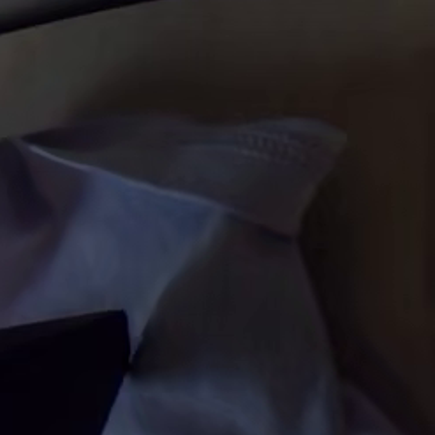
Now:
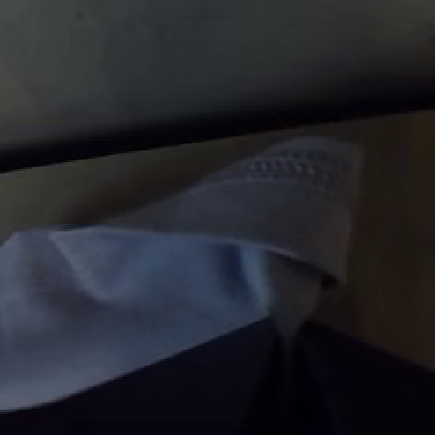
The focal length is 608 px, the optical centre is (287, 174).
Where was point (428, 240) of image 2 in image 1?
out of view
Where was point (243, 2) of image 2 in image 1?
out of view
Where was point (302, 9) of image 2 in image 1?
out of view
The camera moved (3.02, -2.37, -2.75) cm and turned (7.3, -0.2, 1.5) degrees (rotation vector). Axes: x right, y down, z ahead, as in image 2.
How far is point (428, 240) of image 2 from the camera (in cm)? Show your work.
Same point in image 1: out of view, so can't triangulate
Depth by eye ~ 15.7 cm
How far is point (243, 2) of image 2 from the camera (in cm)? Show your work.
Same point in image 1: out of view, so can't triangulate
Depth by eye ~ 14.8 cm
